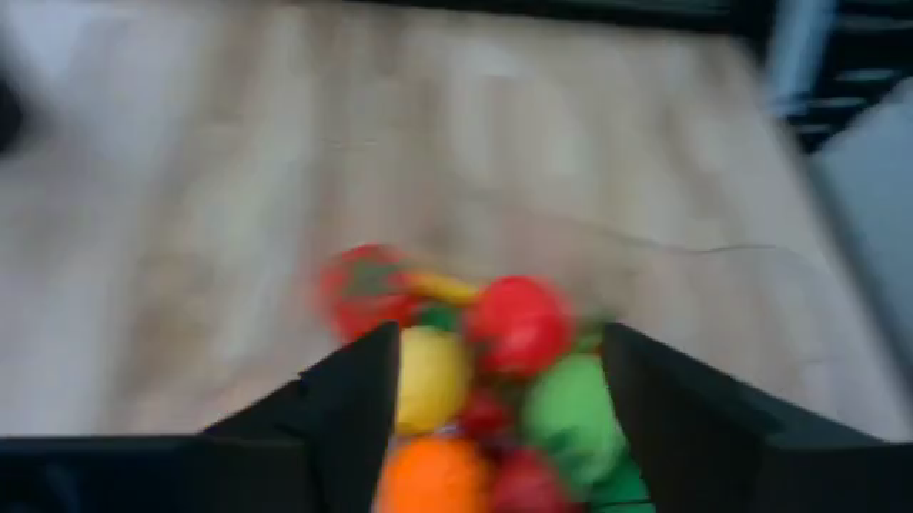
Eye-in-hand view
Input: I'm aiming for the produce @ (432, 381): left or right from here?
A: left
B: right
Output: A
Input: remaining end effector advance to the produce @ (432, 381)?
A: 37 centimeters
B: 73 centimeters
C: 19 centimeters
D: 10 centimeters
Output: D
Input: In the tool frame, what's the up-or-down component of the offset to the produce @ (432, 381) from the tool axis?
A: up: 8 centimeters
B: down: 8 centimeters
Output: B
